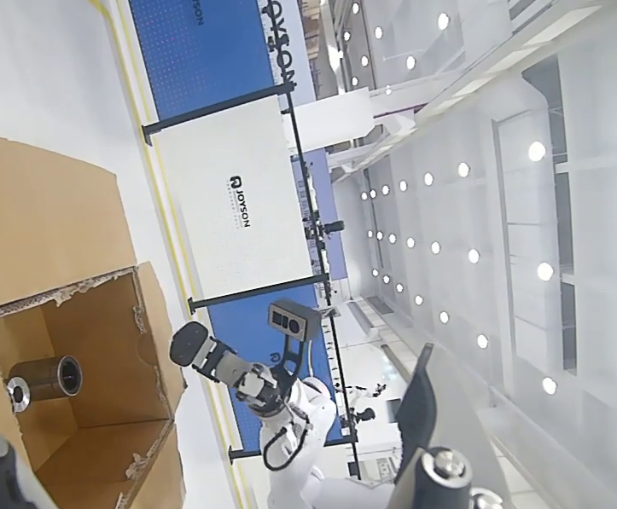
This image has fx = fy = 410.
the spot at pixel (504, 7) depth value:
543 cm
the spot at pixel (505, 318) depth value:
625 cm
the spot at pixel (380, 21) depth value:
781 cm
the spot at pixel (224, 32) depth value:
310 cm
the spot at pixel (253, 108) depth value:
313 cm
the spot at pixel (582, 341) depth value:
514 cm
